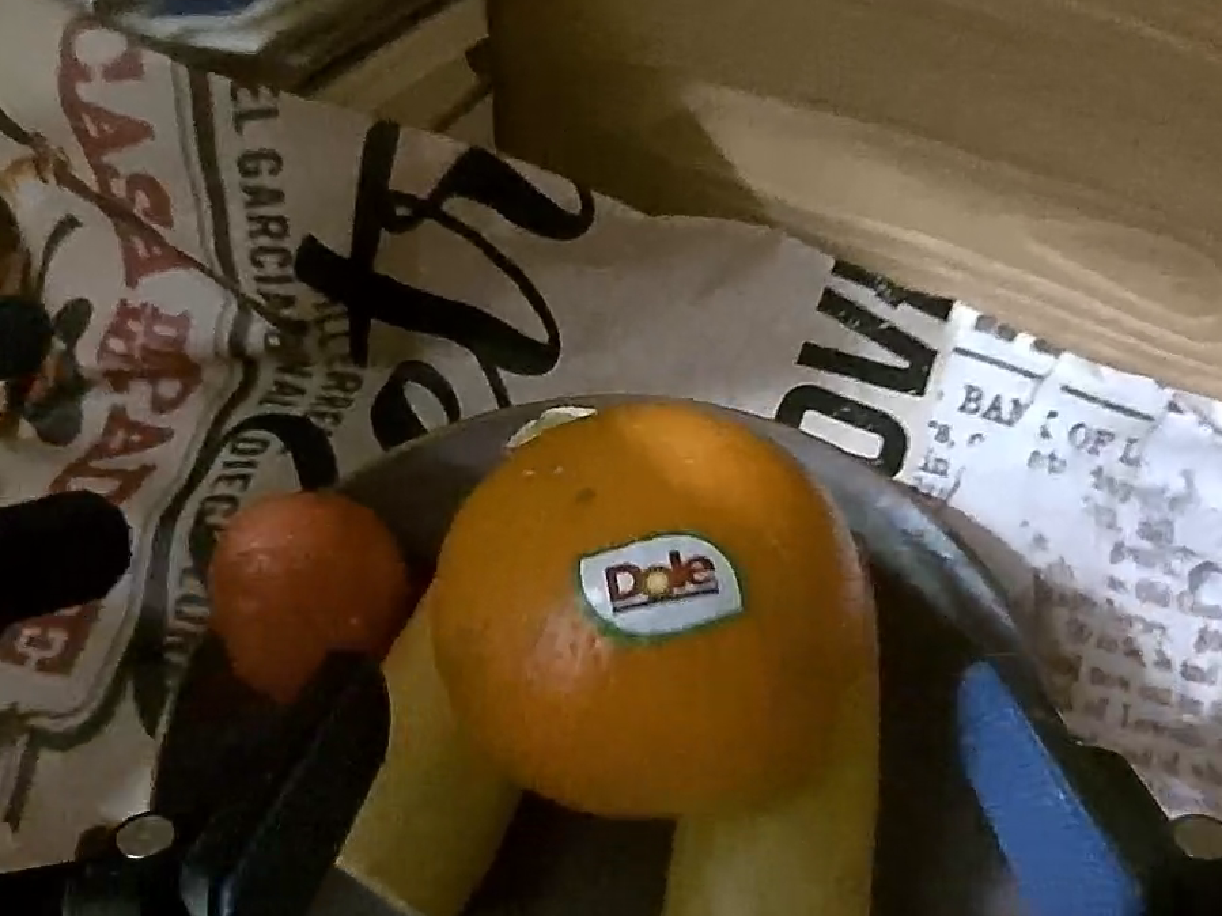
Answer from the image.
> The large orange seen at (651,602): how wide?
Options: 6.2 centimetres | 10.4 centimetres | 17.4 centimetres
6.2 centimetres
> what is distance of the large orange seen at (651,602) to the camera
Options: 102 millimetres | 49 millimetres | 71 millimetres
102 millimetres
